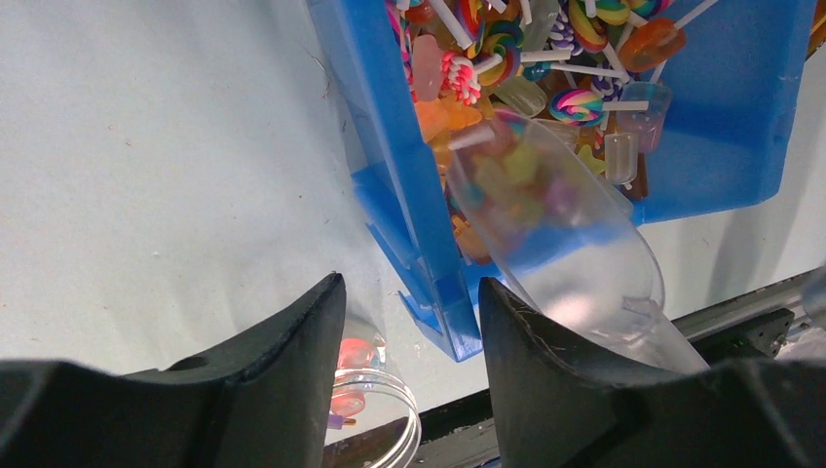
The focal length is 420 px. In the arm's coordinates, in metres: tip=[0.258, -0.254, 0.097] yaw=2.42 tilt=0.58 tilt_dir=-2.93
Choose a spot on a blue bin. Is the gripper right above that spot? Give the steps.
Blue bin: at (732, 75)
Spot straight below the gripper: (409, 284)
Offset right in the image ≈ 0.130 m
Offset up in the image ≈ 0.068 m
Image right, in the arm's axes = (cos(yaw), sin(yaw)) = (cos(2.42), sin(2.42)) = (-0.751, 0.661)
Image up, in the arm's axes = (-sin(yaw), cos(yaw)) = (-0.661, -0.751)
Move = offset right × image right + offset up × image up = 0.130 × (-0.751, 0.661) + 0.068 × (-0.661, -0.751) = (-0.143, 0.035) m
Target = tip + move = (0.258, -0.254) + (-0.143, 0.035) = (0.115, -0.219) m
Distance to move = √((-0.143)² + 0.035²) = 0.147 m
Lined up (within 0.02 m)? 0.147 ≥ 0.02, so no
